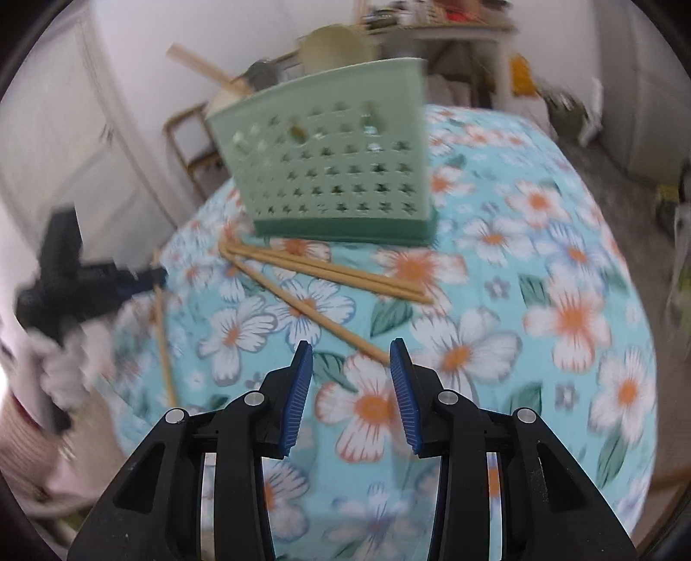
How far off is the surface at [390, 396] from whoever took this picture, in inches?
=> 6.0
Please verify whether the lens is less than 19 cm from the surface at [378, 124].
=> yes
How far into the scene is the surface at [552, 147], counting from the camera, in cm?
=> 29.4
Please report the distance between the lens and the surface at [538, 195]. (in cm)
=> 22.2
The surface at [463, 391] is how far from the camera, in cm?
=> 14.2
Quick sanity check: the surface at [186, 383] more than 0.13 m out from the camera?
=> yes
